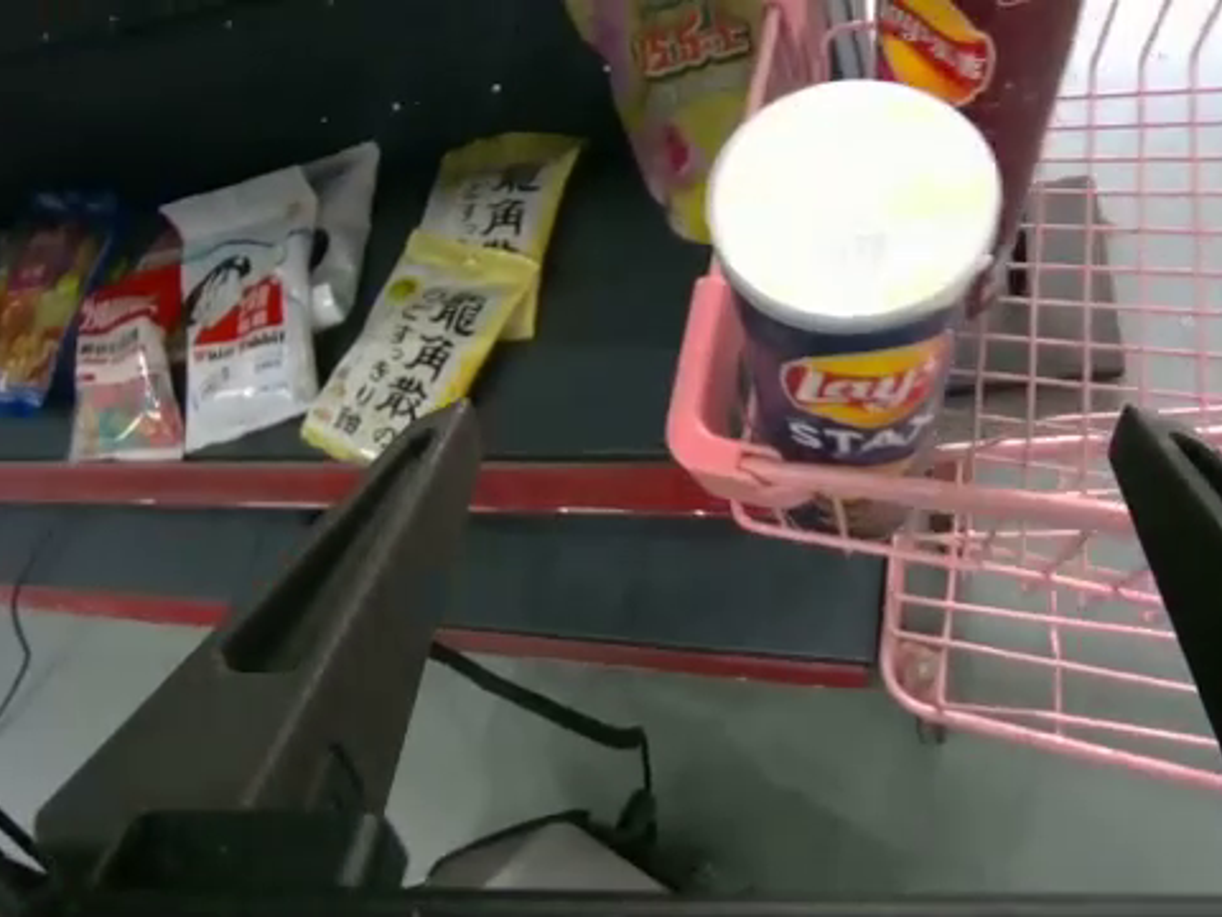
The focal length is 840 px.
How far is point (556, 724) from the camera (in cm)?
101.6
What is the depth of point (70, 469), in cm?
72.4
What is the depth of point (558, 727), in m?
1.01
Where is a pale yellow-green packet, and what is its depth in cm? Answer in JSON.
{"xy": [456, 289], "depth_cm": 62.5}
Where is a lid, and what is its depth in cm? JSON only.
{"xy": [851, 182], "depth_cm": 18.9}
